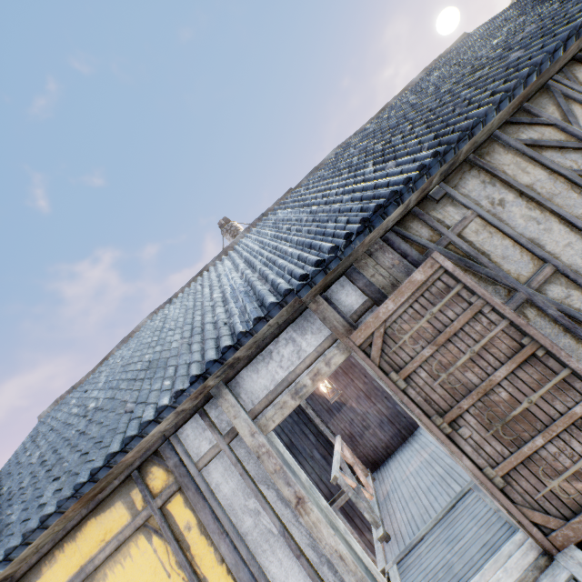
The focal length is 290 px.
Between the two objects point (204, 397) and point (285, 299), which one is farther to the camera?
point (204, 397)

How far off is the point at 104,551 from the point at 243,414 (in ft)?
6.23

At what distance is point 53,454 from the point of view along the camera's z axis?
3.68 metres

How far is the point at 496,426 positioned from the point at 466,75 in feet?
15.0

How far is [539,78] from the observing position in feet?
9.70

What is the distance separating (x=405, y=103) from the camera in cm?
580

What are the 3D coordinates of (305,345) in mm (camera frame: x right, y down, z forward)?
(149, 574, 3086)

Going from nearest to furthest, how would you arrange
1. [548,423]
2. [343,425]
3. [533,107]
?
1. [548,423]
2. [533,107]
3. [343,425]

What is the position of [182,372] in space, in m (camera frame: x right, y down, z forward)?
(-1.05, 0.78, 2.81)

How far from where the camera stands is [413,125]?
4051 mm

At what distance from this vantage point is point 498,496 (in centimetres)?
234

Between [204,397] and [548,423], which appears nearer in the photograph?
[548,423]

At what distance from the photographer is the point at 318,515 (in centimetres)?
259

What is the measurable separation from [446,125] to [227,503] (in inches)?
177

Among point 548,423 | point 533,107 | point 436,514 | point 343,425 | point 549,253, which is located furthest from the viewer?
point 343,425

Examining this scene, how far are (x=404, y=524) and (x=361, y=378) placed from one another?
368 centimetres

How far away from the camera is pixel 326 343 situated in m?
3.02

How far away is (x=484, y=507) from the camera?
133 inches

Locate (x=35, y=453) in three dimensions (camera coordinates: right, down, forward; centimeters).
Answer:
(-381, 243, 435)

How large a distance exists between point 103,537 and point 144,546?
467 millimetres

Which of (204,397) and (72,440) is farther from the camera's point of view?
(72,440)

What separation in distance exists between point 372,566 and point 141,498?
7.60ft

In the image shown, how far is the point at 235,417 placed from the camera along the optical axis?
9.68 ft
